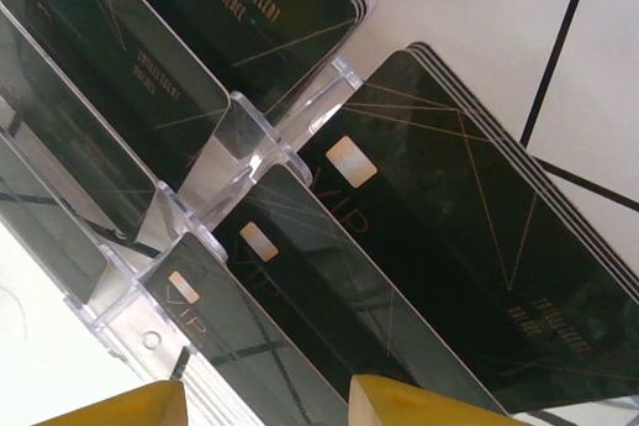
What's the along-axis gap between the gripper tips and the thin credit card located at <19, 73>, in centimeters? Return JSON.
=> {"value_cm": 8.3}
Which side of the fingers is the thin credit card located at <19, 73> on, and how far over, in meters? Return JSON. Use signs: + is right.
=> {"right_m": -0.074}
